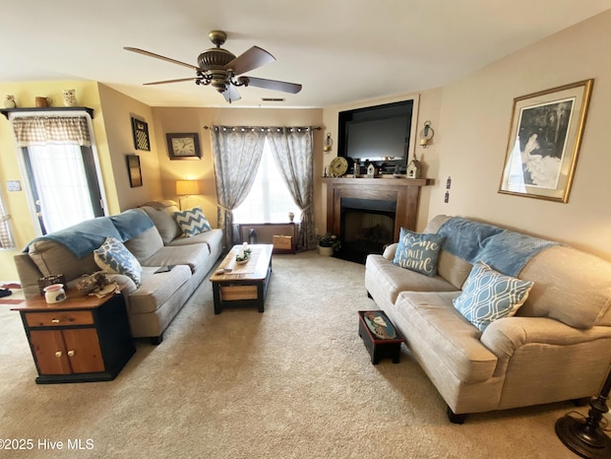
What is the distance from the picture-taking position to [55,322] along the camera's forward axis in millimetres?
1802

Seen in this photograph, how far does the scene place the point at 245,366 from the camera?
79.7 inches

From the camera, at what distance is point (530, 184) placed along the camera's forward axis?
7.03 ft

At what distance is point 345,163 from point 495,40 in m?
2.38

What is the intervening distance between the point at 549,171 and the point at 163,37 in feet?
10.3

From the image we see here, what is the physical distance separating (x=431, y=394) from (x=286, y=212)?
3.61 m

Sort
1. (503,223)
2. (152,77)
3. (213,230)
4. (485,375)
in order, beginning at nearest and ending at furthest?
(485,375), (503,223), (152,77), (213,230)

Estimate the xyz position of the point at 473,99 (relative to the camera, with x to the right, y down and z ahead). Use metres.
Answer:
(1.82, -1.39, 2.76)

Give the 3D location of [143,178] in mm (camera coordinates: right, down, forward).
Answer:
(-2463, -770, 3944)

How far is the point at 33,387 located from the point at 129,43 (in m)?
2.67

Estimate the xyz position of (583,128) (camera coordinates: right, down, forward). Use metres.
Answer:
(1.91, -0.69, 1.74)

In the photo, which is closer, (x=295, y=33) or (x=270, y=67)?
(x=295, y=33)

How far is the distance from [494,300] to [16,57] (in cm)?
433

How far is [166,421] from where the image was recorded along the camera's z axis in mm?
1594

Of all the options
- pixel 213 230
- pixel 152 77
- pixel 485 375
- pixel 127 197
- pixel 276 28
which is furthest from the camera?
pixel 213 230

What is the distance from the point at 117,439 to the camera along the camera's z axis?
149 centimetres

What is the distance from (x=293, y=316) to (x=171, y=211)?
2686mm

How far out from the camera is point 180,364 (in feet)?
6.72

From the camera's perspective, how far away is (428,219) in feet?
11.7

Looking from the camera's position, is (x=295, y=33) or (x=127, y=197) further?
(x=127, y=197)

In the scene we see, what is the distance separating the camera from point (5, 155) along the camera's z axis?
3.15 meters

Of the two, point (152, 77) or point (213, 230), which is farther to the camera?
point (213, 230)

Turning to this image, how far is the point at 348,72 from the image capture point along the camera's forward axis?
2759 millimetres
